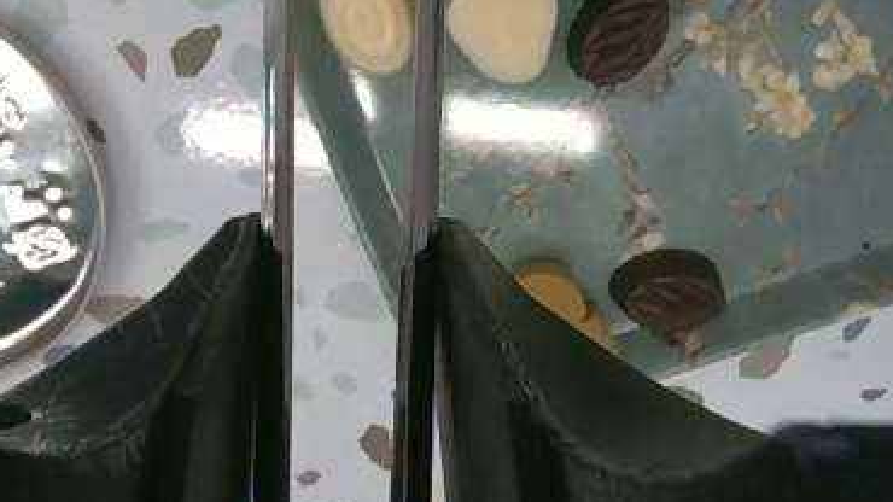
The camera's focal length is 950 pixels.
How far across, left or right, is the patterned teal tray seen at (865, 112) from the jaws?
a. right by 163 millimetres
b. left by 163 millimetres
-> a
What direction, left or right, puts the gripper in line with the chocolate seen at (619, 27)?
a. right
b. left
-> a
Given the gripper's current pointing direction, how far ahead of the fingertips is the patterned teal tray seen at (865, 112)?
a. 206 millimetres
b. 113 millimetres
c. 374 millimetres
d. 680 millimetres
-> b
